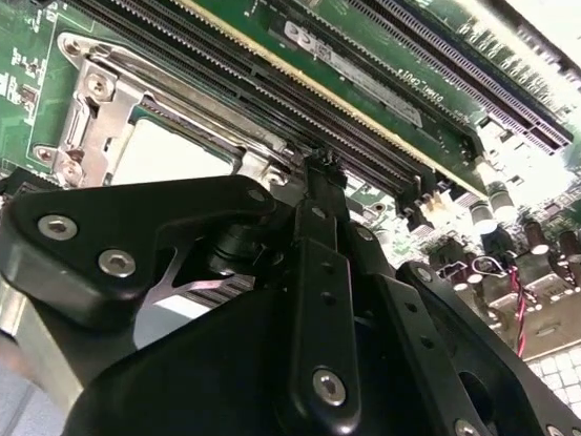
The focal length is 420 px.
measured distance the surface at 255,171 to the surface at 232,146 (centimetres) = 1.3
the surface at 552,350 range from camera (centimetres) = 17.0
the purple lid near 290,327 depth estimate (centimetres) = Can't see any purple lid.
